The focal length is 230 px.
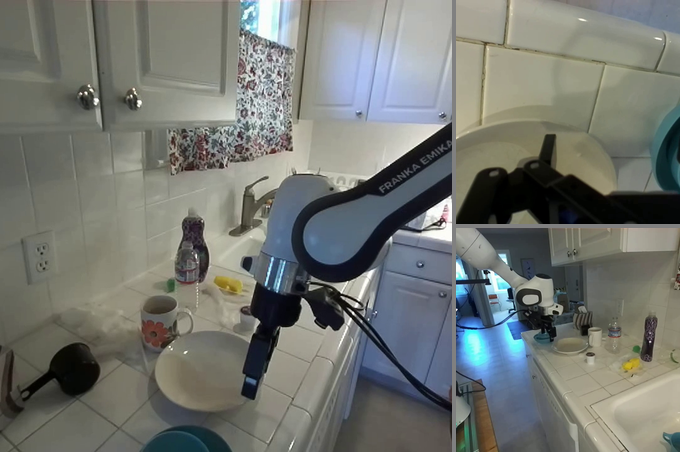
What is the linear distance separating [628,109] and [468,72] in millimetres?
169

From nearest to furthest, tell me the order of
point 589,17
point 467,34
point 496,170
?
point 496,170 → point 467,34 → point 589,17

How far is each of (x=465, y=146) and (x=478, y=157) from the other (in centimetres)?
2.2

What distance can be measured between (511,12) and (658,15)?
3.938 ft

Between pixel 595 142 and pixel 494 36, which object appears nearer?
pixel 494 36

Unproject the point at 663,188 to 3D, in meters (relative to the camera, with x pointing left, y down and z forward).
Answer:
(-0.110, 0.089, 0.260)

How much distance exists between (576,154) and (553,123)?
60 millimetres

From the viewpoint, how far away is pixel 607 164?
244 millimetres

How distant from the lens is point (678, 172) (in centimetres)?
24.8

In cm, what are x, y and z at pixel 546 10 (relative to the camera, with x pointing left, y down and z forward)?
(1.8, -8.5, 19.2)

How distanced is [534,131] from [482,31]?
0.310 ft

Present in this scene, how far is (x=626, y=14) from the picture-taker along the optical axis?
3.717 ft

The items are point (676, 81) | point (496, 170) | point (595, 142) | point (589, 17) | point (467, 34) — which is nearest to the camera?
point (496, 170)

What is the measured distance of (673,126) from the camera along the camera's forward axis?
0.836 feet

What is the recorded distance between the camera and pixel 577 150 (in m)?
0.24

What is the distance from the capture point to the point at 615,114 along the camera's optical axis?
0.841ft

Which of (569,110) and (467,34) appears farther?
(569,110)

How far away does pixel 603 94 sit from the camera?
9.50 inches

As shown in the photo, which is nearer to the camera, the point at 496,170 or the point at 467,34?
the point at 496,170

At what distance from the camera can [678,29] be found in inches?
49.34

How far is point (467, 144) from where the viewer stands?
0.661 feet

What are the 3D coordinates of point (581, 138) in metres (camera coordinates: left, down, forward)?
(-0.014, 0.026, 0.227)

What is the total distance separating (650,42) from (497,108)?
0.16 meters
